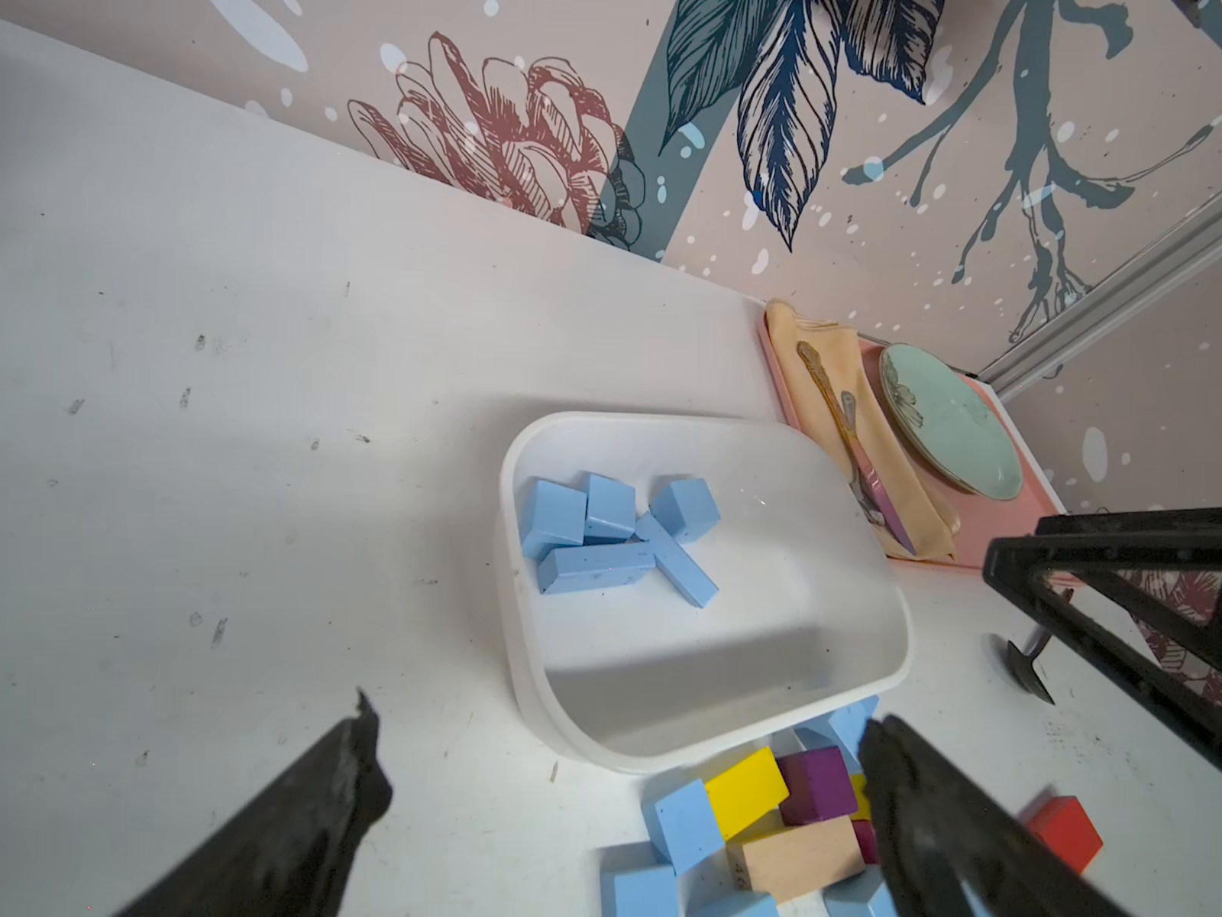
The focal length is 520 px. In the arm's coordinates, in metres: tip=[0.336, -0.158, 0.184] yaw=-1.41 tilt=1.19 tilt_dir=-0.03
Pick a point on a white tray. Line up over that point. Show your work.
White tray: pixel (647, 682)
Going straight down, the gripper lands at: (437, 823)
Offset right in the image ~ 0.099 m
Offset up in the image ~ 0.063 m
Image right, in the arm's axes = (cos(yaw), sin(yaw)) = (cos(-1.41), sin(-1.41)) = (0.160, -0.987)
Image up, in the arm's axes = (-sin(yaw), cos(yaw)) = (0.987, 0.160)
Move = offset right * image right + offset up * image up = 0.099 * (0.160, -0.987) + 0.063 * (0.987, 0.160) = (0.078, -0.088) m
Goal = tip + move = (0.336, -0.158) + (0.078, -0.088) = (0.414, -0.246) m
Length of the move = sqrt(0.078**2 + (-0.088)**2) = 0.118 m
Lined up to begin with (within 0.02 m)? 0.118 >= 0.02, so no
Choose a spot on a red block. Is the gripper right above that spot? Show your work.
Red block: pixel (1059, 826)
Going straight down, the gripper lands at: (437, 823)
Offset right in the image ~ 0.402 m
Offset up in the image ~ 0.009 m
Image right, in the arm's axes = (cos(yaw), sin(yaw)) = (cos(-1.41), sin(-1.41)) = (0.160, -0.987)
Image up, in the arm's axes = (-sin(yaw), cos(yaw)) = (0.987, 0.160)
Move = offset right * image right + offset up * image up = 0.402 * (0.160, -0.987) + 0.009 * (0.987, 0.160) = (0.073, -0.395) m
Goal = tip + move = (0.336, -0.158) + (0.073, -0.395) = (0.409, -0.553) m
Length of the move = sqrt(0.073**2 + (-0.395)**2) = 0.402 m
Lined up (within 0.02 m)? 0.402 >= 0.02, so no
